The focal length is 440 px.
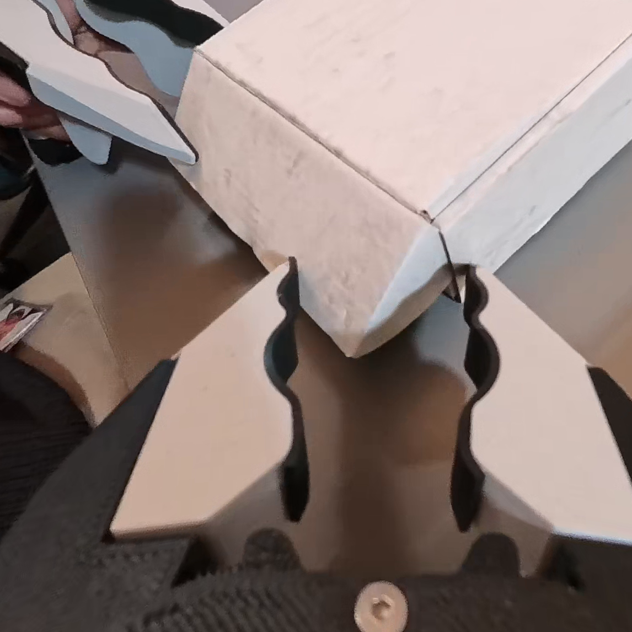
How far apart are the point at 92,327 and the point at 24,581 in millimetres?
329

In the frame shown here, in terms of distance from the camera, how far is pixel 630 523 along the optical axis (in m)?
0.057

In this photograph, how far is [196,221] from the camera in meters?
0.244

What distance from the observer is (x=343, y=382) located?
0.175m

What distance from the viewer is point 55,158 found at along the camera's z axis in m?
0.305

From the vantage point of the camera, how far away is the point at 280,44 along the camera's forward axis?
17.7 centimetres

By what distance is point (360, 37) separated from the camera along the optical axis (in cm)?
16.4

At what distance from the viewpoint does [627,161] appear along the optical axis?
6.35 inches

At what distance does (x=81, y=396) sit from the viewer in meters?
0.336

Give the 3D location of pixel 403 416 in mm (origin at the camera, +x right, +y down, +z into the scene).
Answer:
(34, 36, 160)

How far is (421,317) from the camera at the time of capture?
172 millimetres

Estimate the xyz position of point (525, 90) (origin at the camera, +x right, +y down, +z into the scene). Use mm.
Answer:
(66, -71, 128)

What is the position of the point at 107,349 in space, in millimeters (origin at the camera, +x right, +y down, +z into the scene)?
(-145, 23, 352)
